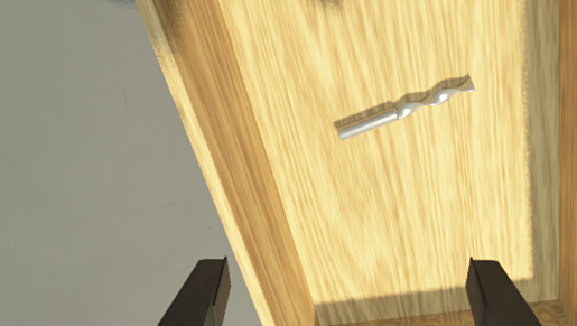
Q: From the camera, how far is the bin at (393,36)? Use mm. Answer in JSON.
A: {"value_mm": 216}
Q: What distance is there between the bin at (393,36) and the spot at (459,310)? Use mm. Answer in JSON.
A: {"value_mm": 166}
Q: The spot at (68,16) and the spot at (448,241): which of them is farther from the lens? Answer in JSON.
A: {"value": "spot at (448,241)"}
